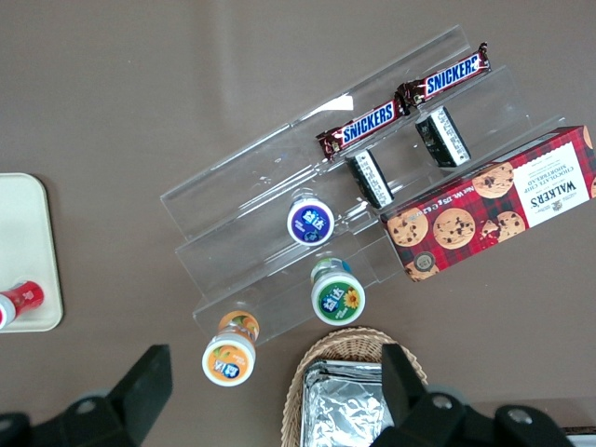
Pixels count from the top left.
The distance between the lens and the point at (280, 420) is 0.638 m.
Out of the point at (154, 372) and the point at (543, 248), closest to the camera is the point at (154, 372).
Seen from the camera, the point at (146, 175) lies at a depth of 0.566 m.
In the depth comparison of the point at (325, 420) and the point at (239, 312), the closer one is the point at (239, 312).
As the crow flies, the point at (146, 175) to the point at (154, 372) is 0.495 m.
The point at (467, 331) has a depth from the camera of 0.619 m.
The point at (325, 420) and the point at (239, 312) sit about 0.244 m from each other.
